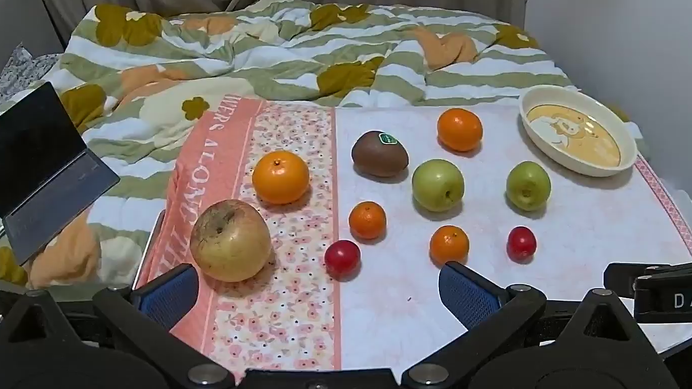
(1) Toward the large yellow-brown apple, does the bowl at [576, 131] need to move up or down in the image?
Solution: down
(2) To bring the large yellow-brown apple over to the laptop, does the robot need to move it down or up in the image?
Solution: up
(3) Is the laptop to the right of the large yellow-brown apple or to the left of it, in the image?
Solution: left
(4) When the bowl at [576, 131] is moved to the laptop, does it go right or left in the photo?
Solution: left
(5) For the large yellow-brown apple to reach the bowl at [576, 131], which depth direction relative to the camera is needed: farther or closer?
Solution: farther
(6) Is a finger opening of 1 inch wide enough for the large yellow-brown apple? Write 1 for yes and 0 for no.
Solution: 0
(7) Toward the large yellow-brown apple: does the laptop go closer to the camera or farther from the camera?
Solution: closer
